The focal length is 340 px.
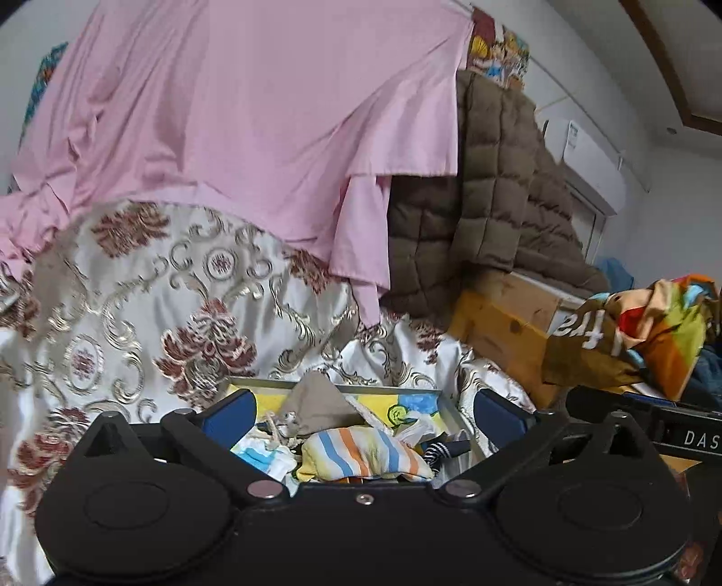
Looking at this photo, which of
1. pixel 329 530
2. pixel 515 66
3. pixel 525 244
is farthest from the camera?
pixel 515 66

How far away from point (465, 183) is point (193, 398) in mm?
665

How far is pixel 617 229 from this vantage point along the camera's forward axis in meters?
1.917

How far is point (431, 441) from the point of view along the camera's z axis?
40.7 cm

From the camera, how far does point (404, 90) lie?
28.19 inches

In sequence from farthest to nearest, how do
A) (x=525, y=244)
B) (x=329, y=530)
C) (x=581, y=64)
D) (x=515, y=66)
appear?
(x=581, y=64)
(x=515, y=66)
(x=525, y=244)
(x=329, y=530)

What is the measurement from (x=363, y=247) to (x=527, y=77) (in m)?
1.281

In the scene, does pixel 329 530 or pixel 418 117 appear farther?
pixel 418 117

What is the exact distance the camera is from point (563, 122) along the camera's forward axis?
46.96 inches

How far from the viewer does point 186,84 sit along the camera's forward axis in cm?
66.0

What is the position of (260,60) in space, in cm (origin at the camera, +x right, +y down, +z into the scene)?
(-29.8, -71.4, 72.9)

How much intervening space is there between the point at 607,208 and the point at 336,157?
167.8cm

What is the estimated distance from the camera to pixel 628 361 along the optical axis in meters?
0.400

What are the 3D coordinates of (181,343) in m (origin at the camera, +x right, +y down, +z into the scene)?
(-0.279, 0.050, 0.459)

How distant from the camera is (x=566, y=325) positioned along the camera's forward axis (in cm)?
51.4

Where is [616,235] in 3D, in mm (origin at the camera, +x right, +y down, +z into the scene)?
(1851, -559, 1928)

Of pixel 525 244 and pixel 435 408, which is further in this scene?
pixel 525 244

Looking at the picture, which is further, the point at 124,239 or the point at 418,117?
the point at 418,117

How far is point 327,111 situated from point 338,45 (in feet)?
0.789

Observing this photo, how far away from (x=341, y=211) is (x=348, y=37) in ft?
2.087

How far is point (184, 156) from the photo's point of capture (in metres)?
0.713

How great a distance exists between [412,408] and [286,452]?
9.16 inches

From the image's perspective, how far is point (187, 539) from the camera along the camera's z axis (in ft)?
0.131
